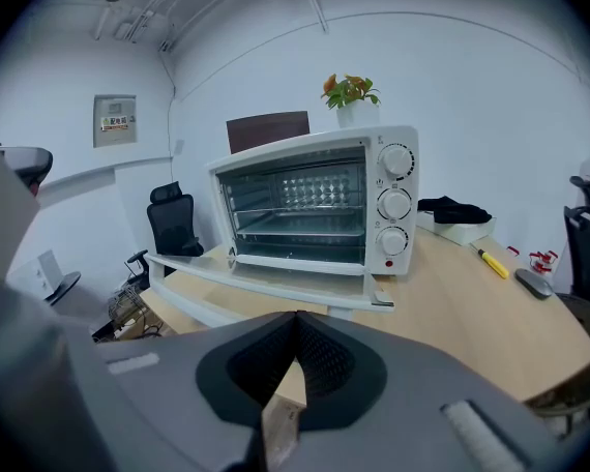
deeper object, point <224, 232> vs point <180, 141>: Point <180, 141>.
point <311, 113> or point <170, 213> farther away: Point <170, 213>.
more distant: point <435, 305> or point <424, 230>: Point <424, 230>.
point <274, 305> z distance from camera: 10 inches.
